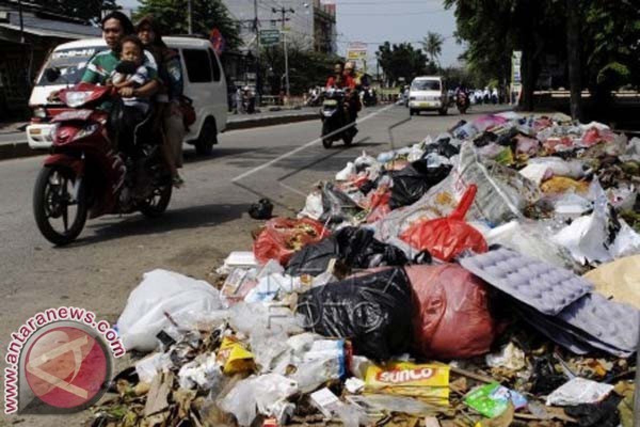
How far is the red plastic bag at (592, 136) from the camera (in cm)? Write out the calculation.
Edge pixels: (582, 137), (601, 137)
Real size ~ 24.0 cm
Apparent size = 601 - 582 = 19 px
Focal length ~ 690 px
Depth = focal length * real size / apparent size = 690 * 24.0 / 19 = 871.6 cm
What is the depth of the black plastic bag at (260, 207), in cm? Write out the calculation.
Edge pixels: (248, 208), (273, 208)
Real size ~ 24.4 cm
Apparent size = 273 - 248 = 25 px
Depth = focal length * real size / apparent size = 690 * 24.4 / 25 = 673.4 cm
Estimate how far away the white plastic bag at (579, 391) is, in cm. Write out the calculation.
Edge pixels: (551, 392), (612, 390)
Real size ~ 25.0 cm
Apparent size = sqrt((612 - 551)**2 + (392 - 390)**2) = 61 px
Depth = focal length * real size / apparent size = 690 * 25.0 / 61 = 282.8 cm
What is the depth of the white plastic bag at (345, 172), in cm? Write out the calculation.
Edge pixels: (336, 180), (354, 163)
Real size ~ 28.6 cm
Apparent size = sqrt((354 - 336)**2 + (180 - 163)**2) = 25 px
Depth = focal length * real size / apparent size = 690 * 28.6 / 25 = 789.4 cm
